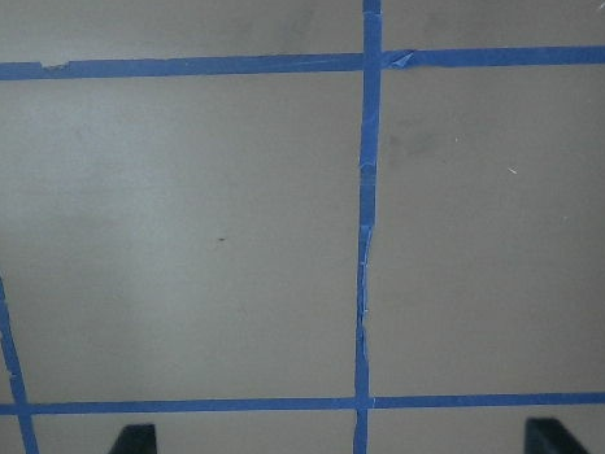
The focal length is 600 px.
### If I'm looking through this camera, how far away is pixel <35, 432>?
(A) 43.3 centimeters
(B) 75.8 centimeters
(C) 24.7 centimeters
A

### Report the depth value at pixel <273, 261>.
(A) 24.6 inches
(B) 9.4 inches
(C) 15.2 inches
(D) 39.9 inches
C

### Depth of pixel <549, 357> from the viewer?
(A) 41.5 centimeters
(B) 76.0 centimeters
A

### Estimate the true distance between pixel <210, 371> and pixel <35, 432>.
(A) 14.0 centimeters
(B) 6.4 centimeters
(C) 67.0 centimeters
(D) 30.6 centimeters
A

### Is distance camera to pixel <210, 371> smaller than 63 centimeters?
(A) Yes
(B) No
A

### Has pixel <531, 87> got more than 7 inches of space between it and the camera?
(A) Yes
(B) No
A

